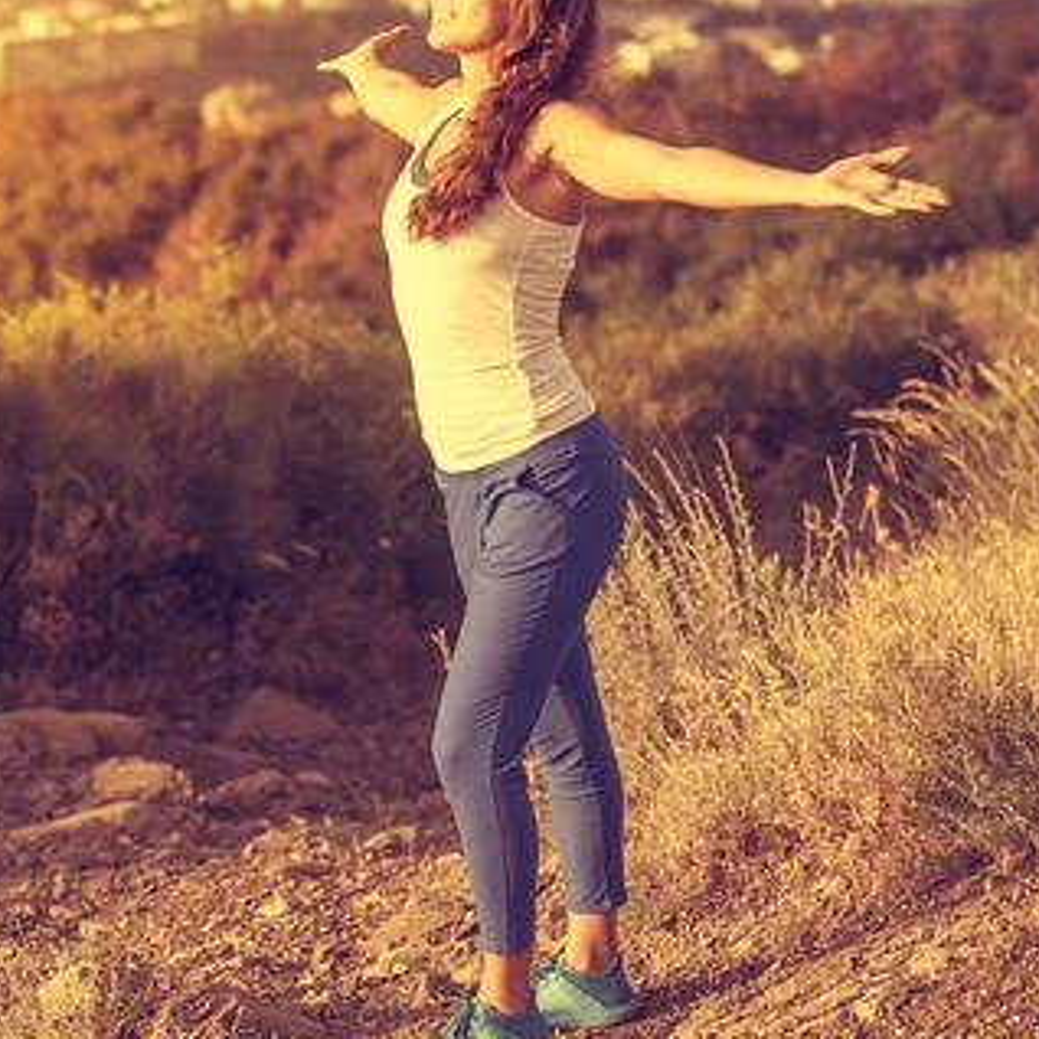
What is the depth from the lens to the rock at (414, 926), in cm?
572.3
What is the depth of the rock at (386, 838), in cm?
662.1
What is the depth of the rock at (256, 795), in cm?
750.0
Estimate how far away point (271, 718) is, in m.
8.71
